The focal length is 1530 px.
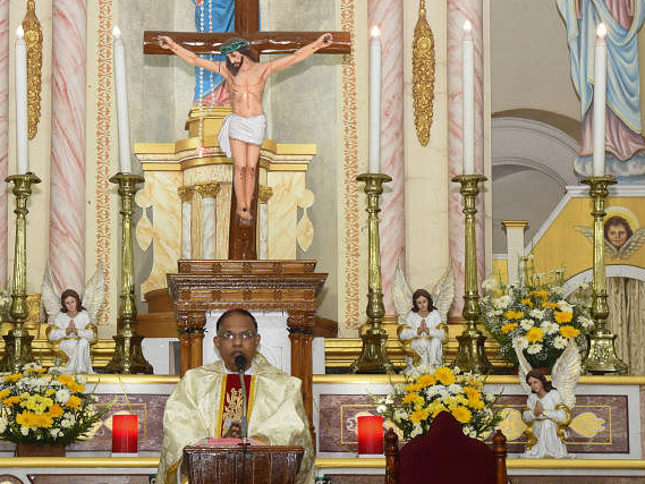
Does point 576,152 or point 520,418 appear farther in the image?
point 576,152

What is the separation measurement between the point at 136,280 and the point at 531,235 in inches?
127

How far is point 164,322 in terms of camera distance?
38.1 feet

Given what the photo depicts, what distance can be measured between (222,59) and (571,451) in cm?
392

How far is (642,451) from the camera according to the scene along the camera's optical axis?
8712 millimetres

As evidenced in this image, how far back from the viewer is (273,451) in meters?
5.70

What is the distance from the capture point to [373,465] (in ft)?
26.5

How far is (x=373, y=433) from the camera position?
840 cm

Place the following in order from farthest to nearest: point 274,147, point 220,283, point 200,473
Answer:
point 274,147
point 220,283
point 200,473

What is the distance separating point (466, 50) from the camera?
927cm

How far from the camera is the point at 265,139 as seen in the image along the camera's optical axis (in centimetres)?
1227

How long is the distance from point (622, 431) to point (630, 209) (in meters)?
4.42

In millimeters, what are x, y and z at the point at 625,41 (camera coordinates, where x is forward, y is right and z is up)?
(12822, 2475, 1646)

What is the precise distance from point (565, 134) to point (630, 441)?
4.80m

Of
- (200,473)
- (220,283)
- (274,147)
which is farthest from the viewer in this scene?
(274,147)

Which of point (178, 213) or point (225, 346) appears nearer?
point (225, 346)

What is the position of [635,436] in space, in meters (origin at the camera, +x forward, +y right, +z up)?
(8.45, 1.69, -1.06)

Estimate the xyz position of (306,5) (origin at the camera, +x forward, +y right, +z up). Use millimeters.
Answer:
(13103, -137, 2019)

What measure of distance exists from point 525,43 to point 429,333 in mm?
4303

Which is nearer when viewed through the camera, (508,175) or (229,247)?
(229,247)

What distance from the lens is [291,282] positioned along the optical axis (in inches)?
322

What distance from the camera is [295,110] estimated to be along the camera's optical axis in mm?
13076

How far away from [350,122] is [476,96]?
1.04 metres
